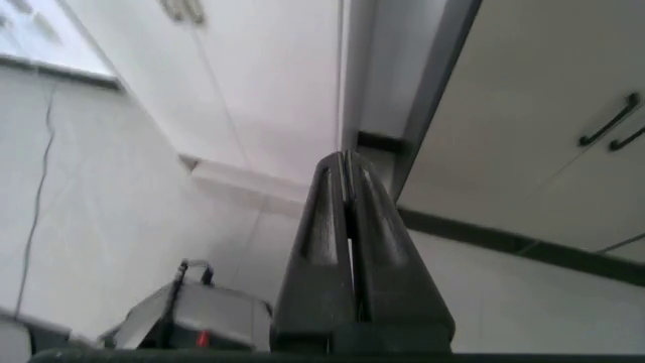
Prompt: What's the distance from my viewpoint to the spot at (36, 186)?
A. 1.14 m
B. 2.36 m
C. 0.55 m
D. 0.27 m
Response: A. 1.14 m

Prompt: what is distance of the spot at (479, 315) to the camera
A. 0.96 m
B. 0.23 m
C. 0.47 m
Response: A. 0.96 m

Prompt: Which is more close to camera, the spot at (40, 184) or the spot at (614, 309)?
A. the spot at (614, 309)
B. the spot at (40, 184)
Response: A. the spot at (614, 309)

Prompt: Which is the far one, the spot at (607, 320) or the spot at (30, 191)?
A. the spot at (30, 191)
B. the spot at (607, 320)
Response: A. the spot at (30, 191)

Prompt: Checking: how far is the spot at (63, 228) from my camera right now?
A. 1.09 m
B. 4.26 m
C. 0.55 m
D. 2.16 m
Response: A. 1.09 m

